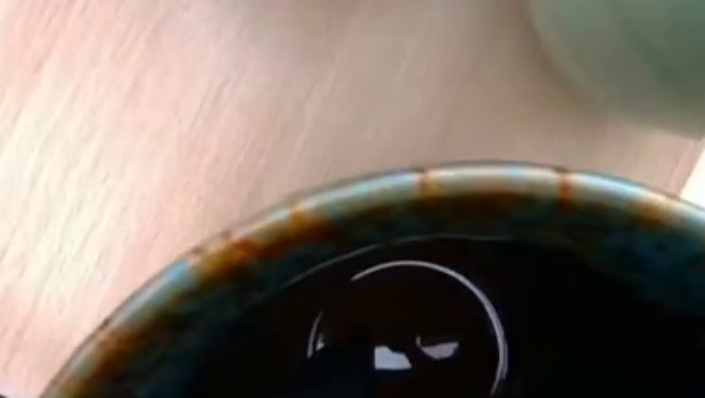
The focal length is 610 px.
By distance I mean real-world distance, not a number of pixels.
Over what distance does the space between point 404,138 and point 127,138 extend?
0.241ft

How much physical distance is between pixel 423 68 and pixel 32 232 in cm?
11.3

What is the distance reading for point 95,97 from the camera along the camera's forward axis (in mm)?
167

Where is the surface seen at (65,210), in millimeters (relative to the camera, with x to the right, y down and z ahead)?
(-76, 3, 168)

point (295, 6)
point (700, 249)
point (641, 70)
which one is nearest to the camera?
point (700, 249)

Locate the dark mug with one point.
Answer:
(447, 349)

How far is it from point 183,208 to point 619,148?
0.122 metres

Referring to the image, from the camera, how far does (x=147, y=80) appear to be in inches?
6.58

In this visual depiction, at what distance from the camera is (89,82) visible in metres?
0.167

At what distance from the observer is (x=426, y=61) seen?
16.8 centimetres

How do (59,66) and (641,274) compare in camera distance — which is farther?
(59,66)

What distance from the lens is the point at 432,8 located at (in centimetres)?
16.7

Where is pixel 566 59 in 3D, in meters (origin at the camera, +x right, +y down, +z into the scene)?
(0.050, -0.033, 0.141)

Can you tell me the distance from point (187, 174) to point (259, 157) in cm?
1.9

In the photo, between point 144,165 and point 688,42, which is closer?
point 688,42

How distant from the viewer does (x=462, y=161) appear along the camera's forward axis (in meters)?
0.173

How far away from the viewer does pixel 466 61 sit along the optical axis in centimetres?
16.8

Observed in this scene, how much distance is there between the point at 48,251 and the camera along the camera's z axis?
168 mm
